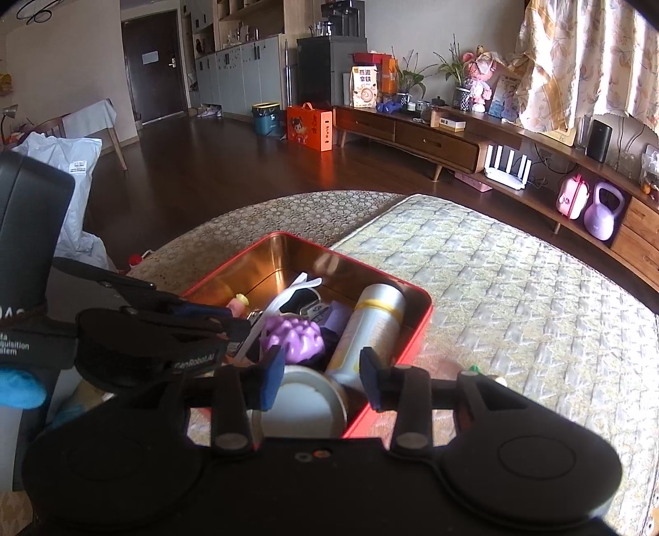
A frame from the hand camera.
Q1. Please tell me whether pixel column 193, row 239 or pixel column 407, row 351 is farther from the camera.
A1. pixel column 193, row 239

Q2. How do pixel column 320, row 513 and pixel column 330, row 217 compare, which is closer to the camera?
A2. pixel column 320, row 513

Q3. What's the z-distance of pixel column 377, row 134 from the camera? Report lengths in cm. No need to be exact. Number only.
A3. 186

